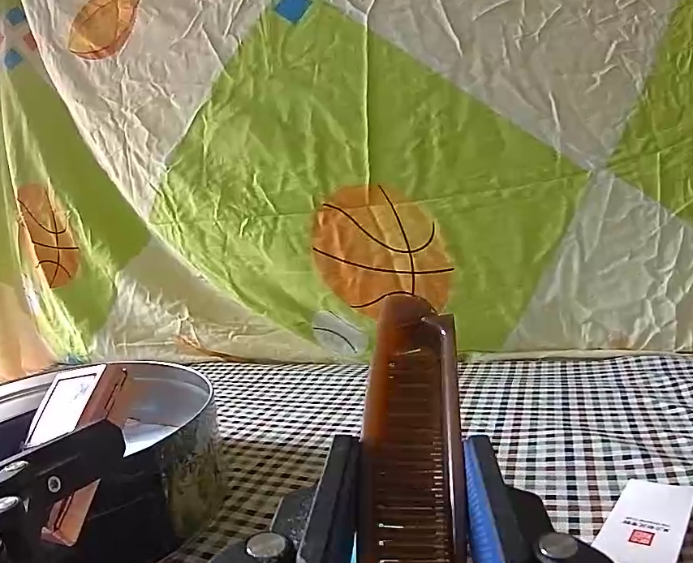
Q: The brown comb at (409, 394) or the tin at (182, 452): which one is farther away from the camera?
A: The tin
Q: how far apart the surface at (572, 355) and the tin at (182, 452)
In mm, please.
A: 422 millimetres
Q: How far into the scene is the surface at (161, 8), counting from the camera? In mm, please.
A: 568 millimetres
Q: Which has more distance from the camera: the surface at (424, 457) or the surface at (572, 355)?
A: The surface at (572, 355)
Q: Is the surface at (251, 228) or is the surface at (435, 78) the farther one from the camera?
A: The surface at (251, 228)
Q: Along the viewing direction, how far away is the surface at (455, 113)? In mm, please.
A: 494 millimetres
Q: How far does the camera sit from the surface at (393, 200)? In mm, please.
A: 524 millimetres
